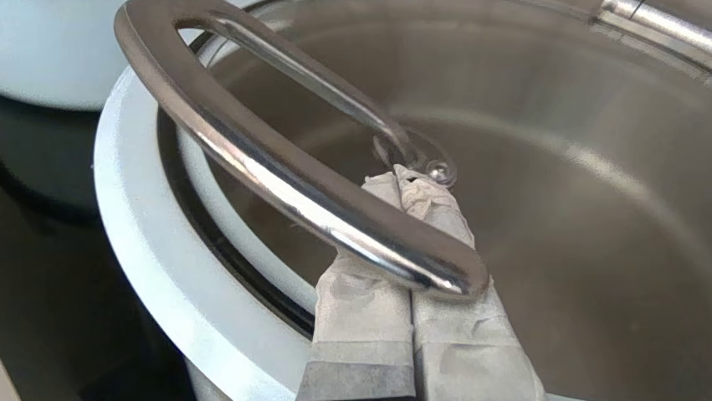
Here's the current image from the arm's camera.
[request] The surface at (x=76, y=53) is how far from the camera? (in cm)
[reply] 39.3 cm
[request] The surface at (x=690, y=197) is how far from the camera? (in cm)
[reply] 30.7 cm
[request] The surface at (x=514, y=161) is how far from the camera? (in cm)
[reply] 36.6 cm
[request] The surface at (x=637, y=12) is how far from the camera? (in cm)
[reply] 35.4 cm
